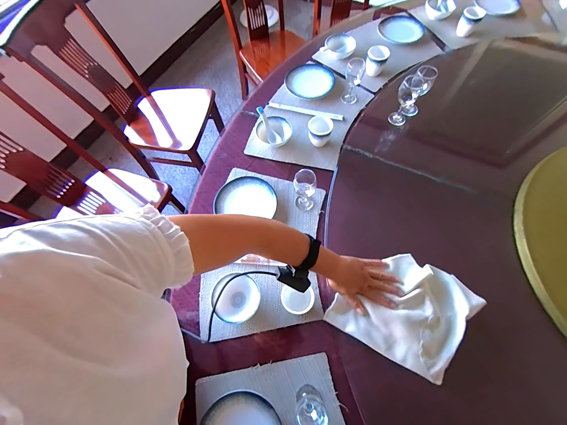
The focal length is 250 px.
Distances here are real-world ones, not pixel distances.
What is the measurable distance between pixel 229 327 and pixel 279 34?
1844 mm

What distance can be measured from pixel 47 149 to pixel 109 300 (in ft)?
4.52

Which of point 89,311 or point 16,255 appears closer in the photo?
point 16,255

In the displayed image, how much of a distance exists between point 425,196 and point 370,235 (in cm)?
21.7

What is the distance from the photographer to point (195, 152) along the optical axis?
51.46 inches

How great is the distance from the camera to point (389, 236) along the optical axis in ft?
2.71

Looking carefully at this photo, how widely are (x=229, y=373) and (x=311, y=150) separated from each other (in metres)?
0.65

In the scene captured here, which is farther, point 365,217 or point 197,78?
point 197,78

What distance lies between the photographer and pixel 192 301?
0.64 meters

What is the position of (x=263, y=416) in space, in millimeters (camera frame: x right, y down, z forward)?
(-42, 426, 525)

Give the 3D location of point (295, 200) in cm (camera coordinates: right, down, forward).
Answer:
(3.6, -3.5, 73.4)

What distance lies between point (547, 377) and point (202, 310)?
2.448 feet

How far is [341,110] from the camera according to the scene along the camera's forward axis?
2.877 ft

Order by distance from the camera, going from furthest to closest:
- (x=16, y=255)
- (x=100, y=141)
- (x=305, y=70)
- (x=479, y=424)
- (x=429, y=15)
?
(x=100, y=141) > (x=429, y=15) > (x=305, y=70) > (x=479, y=424) > (x=16, y=255)

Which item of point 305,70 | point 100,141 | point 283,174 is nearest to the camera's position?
point 283,174

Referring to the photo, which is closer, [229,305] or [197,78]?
[229,305]

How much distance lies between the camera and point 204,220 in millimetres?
341

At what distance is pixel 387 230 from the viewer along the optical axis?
83.2 cm

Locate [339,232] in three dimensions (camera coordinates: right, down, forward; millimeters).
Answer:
(173, 62, 775)

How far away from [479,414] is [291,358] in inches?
15.97

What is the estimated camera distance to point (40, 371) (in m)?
0.18

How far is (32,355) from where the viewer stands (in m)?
0.17

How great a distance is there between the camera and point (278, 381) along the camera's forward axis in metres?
0.55
